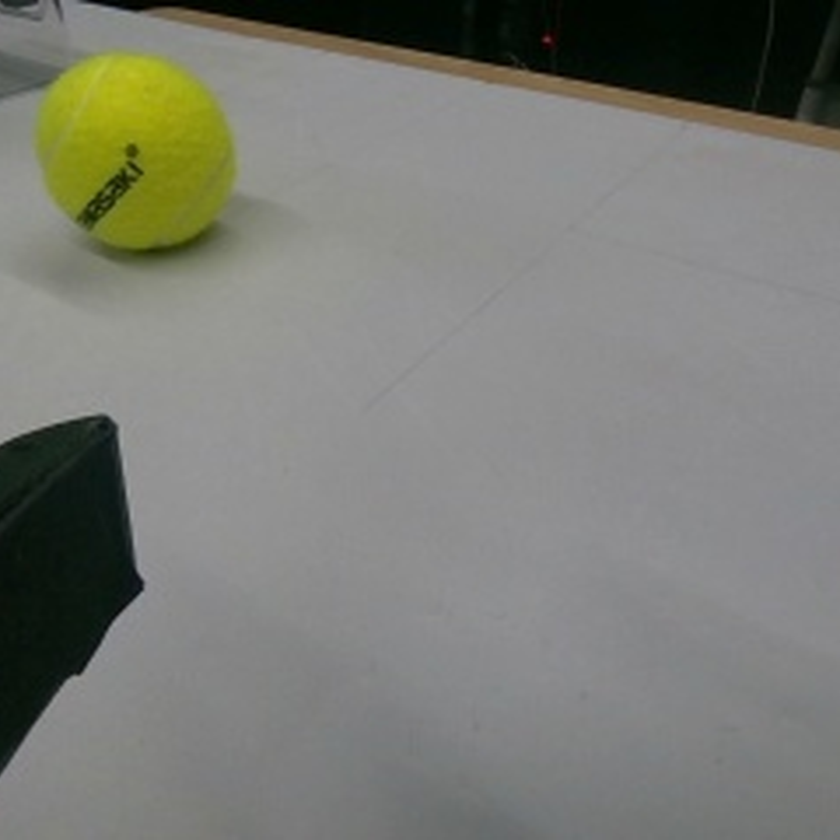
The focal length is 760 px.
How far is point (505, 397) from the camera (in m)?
0.22
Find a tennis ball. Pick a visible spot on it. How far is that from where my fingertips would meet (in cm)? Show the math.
Where the fingertips would meet: at (496, 464), depth ≈ 11.2 cm
Tennis ball: at (134, 152), depth ≈ 24.1 cm
Forward = object depth − fingertip depth = 24.1 − 11.2 = 12.9 cm
Right of the fingertips ≈ -10.5 cm
Down from the fingertips ≈ -9.1 cm
Straight-line distance = √(forward² + right² + down²) = √(12.9² + (-10.5)² + (-9.1)²) = 19.0 cm
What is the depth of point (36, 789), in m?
0.13
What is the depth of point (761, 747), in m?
0.14
